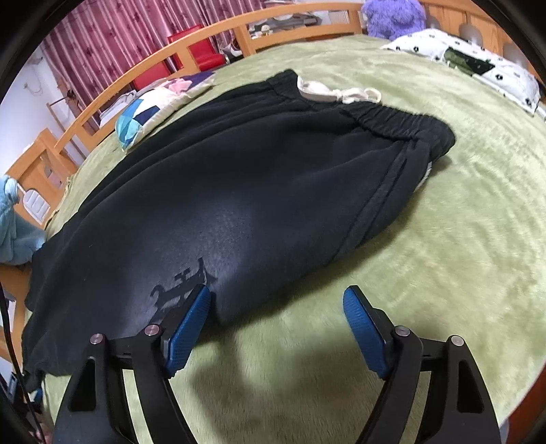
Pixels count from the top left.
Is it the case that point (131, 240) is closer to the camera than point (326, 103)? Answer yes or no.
Yes.
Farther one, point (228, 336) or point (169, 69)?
Point (169, 69).
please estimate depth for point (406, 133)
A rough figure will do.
Around 14 cm.
